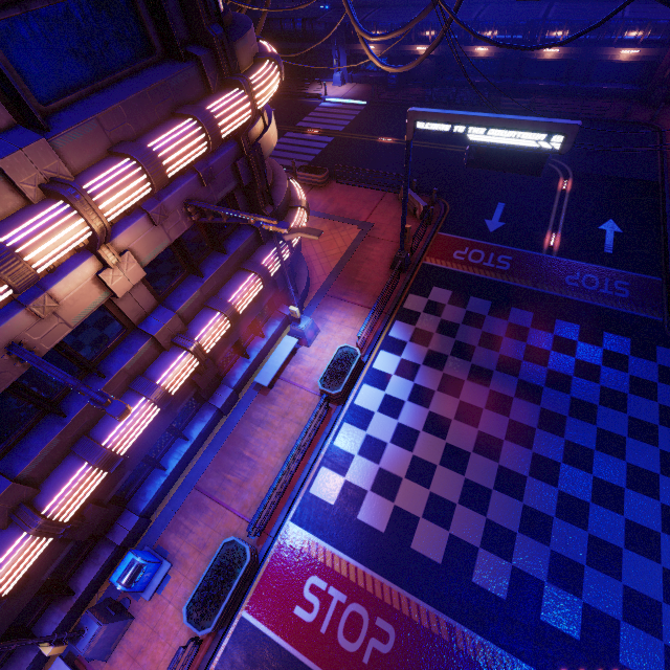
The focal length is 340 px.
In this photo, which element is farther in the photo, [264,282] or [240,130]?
[264,282]

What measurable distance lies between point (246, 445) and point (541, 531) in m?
10.1

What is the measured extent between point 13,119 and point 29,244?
2.29 m

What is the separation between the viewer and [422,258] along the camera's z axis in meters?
18.0

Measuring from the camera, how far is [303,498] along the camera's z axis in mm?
11508

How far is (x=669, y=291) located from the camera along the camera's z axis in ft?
48.8

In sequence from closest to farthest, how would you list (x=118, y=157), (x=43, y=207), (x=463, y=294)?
1. (x=43, y=207)
2. (x=118, y=157)
3. (x=463, y=294)

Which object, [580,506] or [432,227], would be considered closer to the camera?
[580,506]

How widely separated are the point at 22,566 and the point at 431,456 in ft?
36.5

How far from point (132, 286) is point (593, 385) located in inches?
622

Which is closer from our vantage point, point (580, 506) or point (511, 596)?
point (511, 596)

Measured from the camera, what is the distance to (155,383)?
29.3ft

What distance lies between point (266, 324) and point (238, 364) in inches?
89.6

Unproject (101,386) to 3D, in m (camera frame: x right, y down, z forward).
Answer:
(-5.84, 1.29, 8.36)

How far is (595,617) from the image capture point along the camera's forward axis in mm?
9008

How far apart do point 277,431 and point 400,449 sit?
15.2 ft

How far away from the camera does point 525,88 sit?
92.3 feet

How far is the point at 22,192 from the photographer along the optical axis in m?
5.74

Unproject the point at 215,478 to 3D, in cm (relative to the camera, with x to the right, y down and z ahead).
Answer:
(-430, 517, 1202)

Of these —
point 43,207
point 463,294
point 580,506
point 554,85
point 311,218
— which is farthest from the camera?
point 554,85

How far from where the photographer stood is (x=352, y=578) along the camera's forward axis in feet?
33.0

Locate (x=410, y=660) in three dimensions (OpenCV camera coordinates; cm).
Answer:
(201, 863, 889)

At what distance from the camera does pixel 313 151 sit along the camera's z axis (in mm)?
26469
